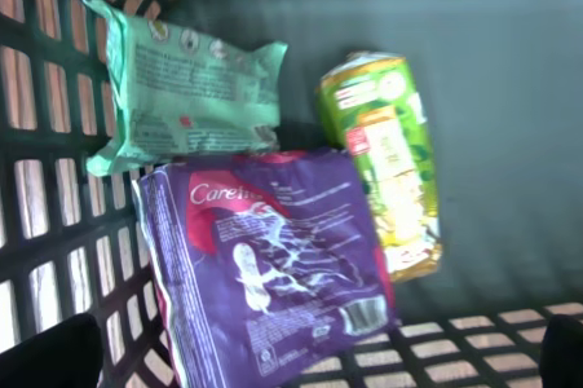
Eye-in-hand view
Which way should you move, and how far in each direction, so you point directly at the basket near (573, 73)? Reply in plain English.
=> 19.1 cm to the right and 1.5 cm up in the gripper's frame.
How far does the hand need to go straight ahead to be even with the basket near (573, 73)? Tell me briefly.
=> About 24.3 cm.
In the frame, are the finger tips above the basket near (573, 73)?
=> No.
